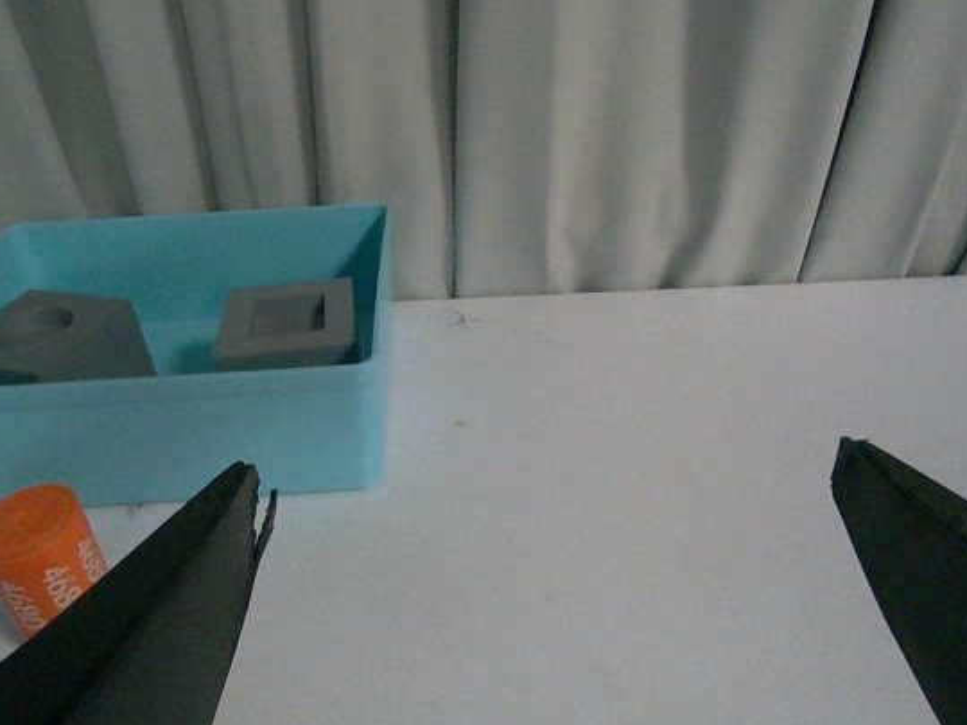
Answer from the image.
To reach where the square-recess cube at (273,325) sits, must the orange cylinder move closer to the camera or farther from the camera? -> Farther.
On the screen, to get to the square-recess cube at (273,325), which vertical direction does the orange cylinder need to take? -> Up.
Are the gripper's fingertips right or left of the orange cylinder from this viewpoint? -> Right.
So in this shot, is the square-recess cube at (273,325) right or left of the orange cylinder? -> Right.
